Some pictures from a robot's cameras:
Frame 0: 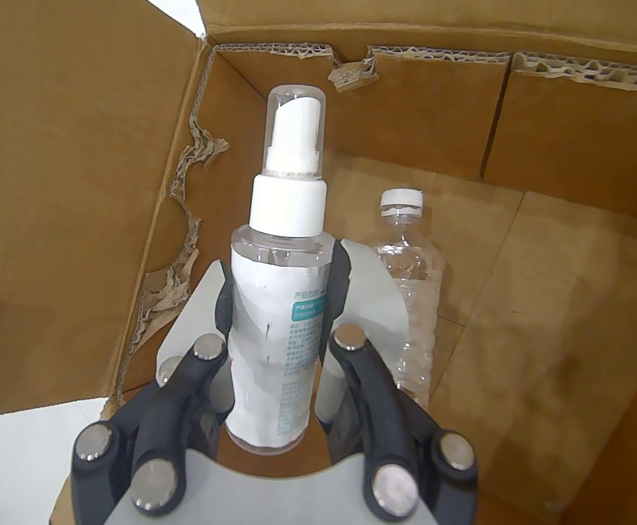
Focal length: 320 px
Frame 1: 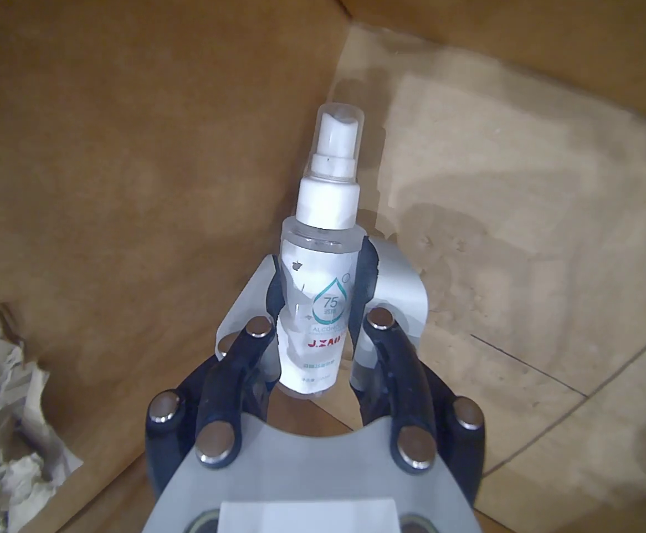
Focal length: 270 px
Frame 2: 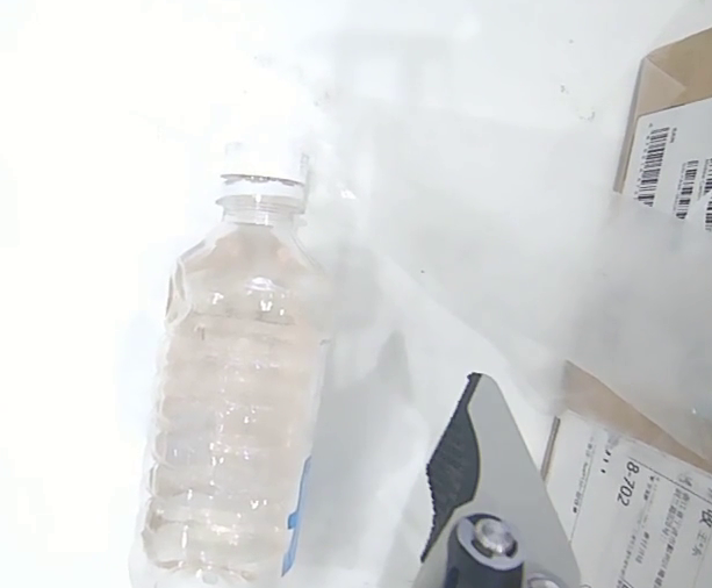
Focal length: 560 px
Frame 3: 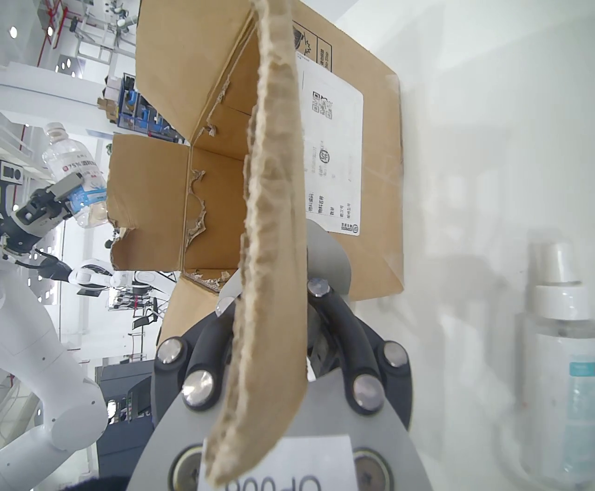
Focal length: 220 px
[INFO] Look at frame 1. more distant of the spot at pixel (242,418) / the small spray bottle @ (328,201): small spray bottle @ (328,201)
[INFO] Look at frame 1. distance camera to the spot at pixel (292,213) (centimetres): 15
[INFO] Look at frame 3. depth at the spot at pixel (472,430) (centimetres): 16
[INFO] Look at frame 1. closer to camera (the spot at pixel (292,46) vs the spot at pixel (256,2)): spot at pixel (256,2)
